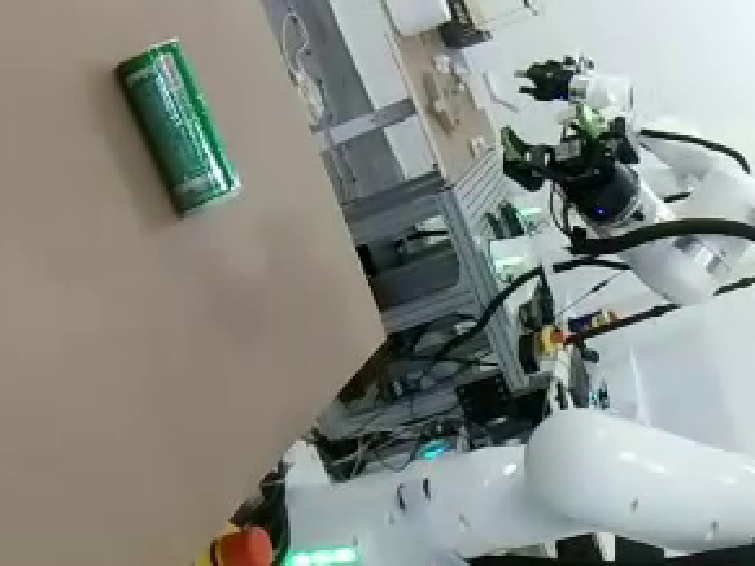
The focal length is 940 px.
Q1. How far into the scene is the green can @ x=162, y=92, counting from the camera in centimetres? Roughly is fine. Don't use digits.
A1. Sixty-seven centimetres.

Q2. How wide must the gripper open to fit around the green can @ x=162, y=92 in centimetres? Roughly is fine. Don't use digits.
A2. Five centimetres.

